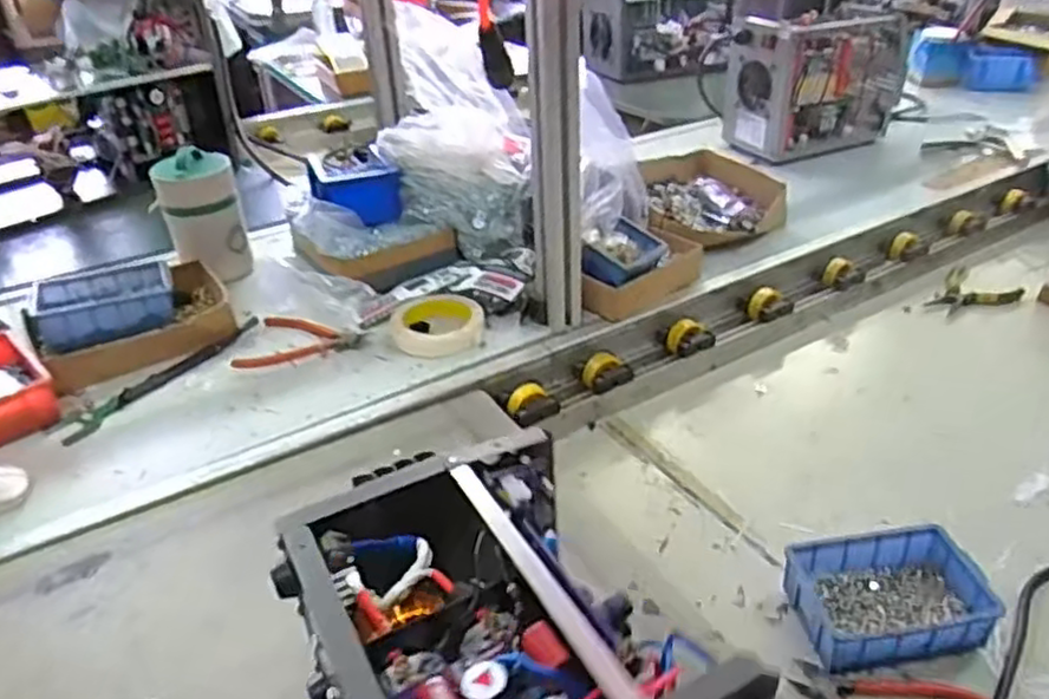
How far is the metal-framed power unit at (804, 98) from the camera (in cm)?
143.2
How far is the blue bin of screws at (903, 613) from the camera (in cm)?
66.6
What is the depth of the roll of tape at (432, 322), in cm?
91.6
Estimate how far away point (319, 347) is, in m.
0.899
